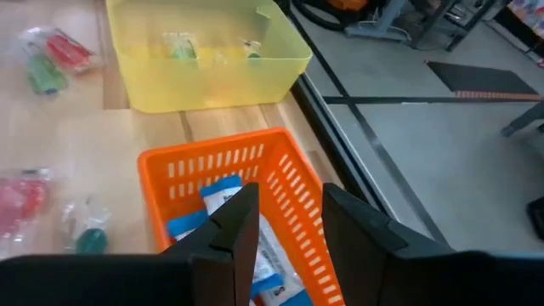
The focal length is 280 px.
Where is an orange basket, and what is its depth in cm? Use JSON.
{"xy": [259, 155], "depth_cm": 22.6}
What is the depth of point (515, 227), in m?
1.559
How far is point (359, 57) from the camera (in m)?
2.291
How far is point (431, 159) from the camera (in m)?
1.729
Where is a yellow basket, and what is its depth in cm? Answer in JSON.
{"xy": [223, 79], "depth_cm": 25.9}
